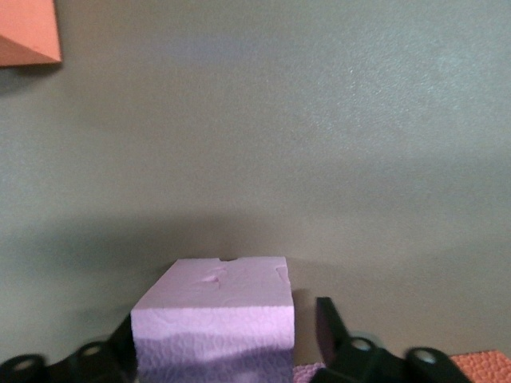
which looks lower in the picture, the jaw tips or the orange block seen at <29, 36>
The jaw tips
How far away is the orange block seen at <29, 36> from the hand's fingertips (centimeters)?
Approx. 16.4 centimetres
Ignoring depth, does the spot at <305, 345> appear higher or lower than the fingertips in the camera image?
Lower
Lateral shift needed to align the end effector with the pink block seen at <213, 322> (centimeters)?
Left by 0.6 centimetres
